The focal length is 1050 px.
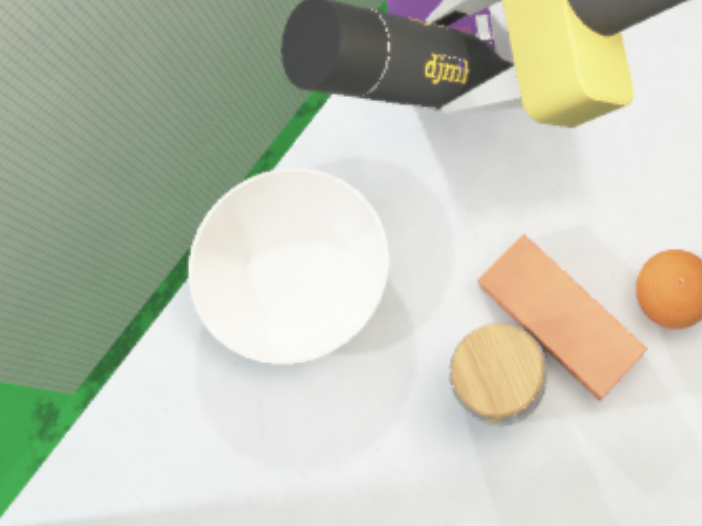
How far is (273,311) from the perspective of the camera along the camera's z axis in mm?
974

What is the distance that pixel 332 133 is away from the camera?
100.3 cm

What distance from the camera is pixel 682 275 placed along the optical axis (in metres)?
0.857

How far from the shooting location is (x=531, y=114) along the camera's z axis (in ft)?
2.141

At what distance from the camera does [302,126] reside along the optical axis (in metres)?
1.911

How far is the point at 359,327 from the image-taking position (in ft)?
3.035

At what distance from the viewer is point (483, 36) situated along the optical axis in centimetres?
91.7

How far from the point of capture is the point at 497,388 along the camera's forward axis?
835mm

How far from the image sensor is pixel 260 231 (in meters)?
0.990
